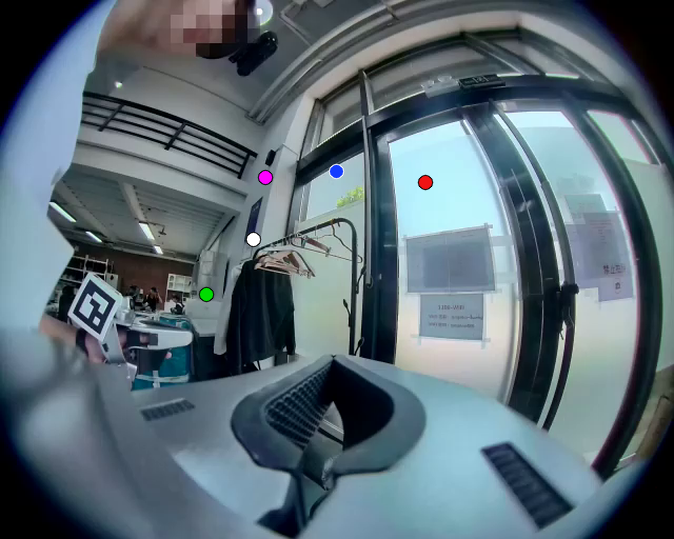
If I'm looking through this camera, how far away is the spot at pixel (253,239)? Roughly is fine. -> 1.4 metres.
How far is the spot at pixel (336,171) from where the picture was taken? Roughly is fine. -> 1.4 metres.
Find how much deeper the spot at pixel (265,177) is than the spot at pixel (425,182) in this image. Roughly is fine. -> 0.7 metres.
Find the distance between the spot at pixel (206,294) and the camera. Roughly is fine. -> 1.6 metres.
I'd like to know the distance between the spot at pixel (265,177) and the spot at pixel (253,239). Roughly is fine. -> 0.8 metres.
